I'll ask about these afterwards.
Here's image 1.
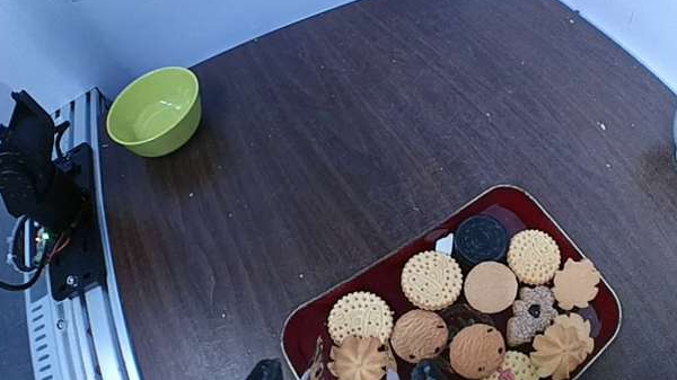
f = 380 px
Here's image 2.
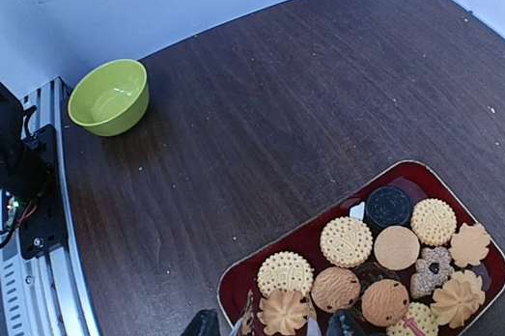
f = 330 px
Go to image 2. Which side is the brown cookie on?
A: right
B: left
A
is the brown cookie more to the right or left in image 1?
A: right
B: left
A
